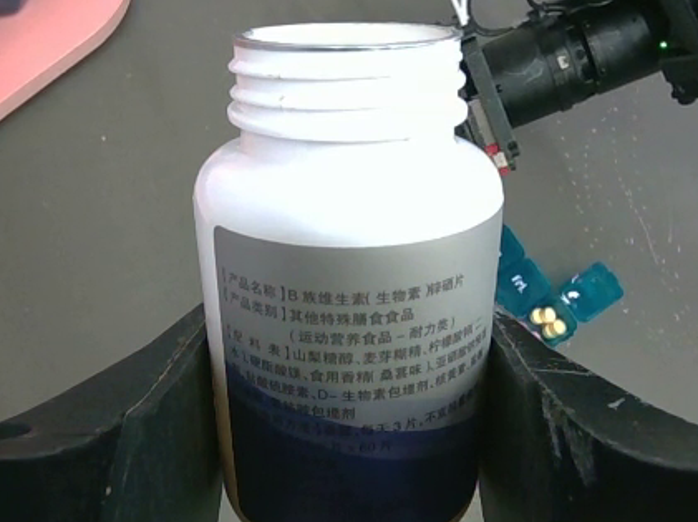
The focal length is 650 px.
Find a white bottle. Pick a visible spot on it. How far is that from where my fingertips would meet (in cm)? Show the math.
Where the fingertips would meet: pixel (350, 310), depth ≈ 14.9 cm
White bottle: pixel (347, 217), depth ≈ 8.6 cm
Ahead = object depth - fingertip depth = 8.6 - 14.9 = -6.3 cm
Right of the fingertips ≈ -0.1 cm
Down from the fingertips ≈ -2.0 cm
Total distance = sqrt(ahead^2 + right^2 + down^2) = sqrt((-6.3)^2 + (-0.1)^2 + (-2.0)^2) = 6.6 cm
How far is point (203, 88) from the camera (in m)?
0.459
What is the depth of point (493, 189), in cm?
9.8
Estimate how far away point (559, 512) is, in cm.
8.0
